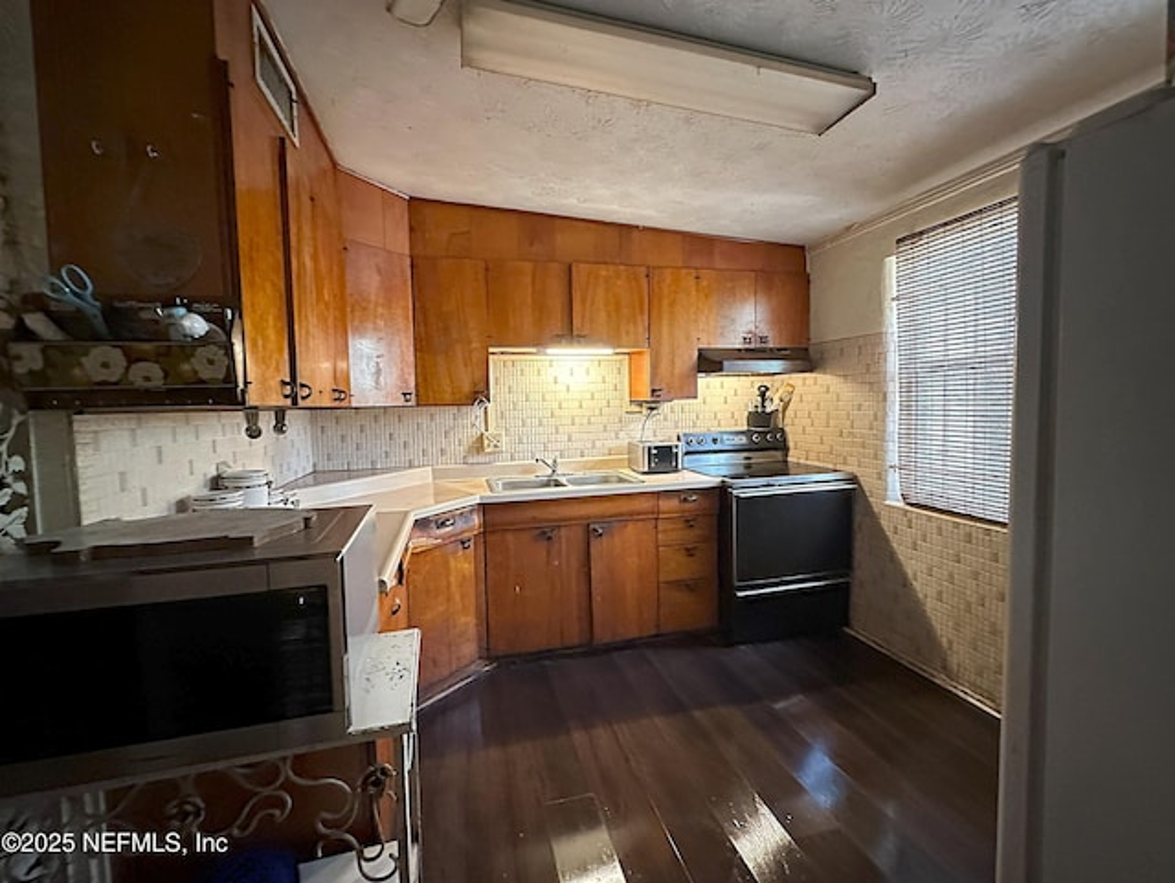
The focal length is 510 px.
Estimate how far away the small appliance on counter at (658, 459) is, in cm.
309.4
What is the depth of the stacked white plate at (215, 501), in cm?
142.4
